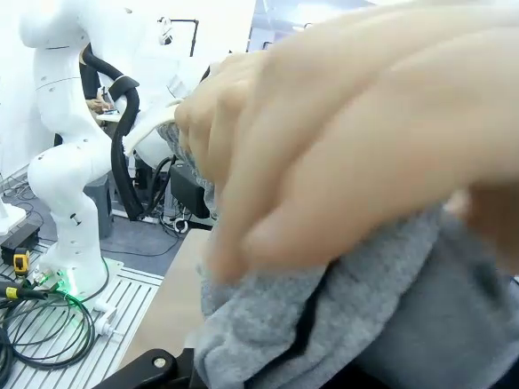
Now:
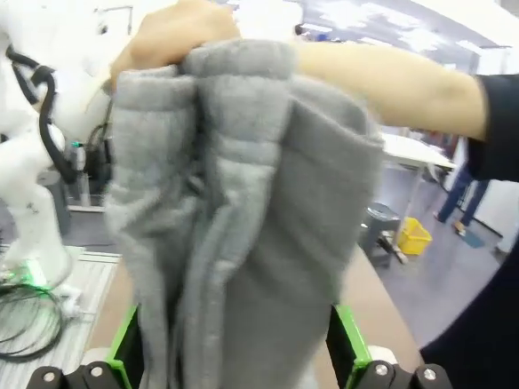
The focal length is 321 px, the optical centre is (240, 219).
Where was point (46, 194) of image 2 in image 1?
[92, 205]
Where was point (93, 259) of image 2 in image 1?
[132, 277]
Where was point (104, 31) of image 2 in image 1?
[168, 42]
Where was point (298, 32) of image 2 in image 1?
hidden
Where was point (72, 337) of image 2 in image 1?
[98, 354]
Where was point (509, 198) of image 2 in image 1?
out of view
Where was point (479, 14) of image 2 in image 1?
out of view
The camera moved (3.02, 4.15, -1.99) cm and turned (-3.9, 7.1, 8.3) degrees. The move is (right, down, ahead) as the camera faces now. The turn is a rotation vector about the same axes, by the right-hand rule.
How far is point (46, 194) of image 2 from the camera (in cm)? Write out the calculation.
Same point in image 1: (92, 205)
Lens distortion: too large to triangulate
Estimated depth ~ 68.7 cm
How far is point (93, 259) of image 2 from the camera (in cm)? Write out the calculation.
Same point in image 1: (132, 277)
Lens distortion: too large to triangulate
Estimated depth ~ 86.2 cm
